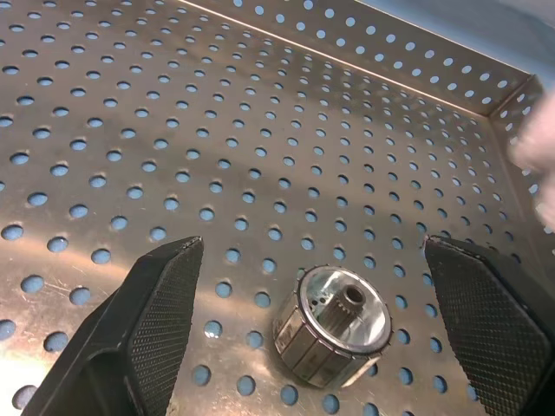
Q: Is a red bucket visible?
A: no
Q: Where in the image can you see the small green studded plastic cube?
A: small green studded plastic cube not visible
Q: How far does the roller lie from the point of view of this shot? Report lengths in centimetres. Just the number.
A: 12.1
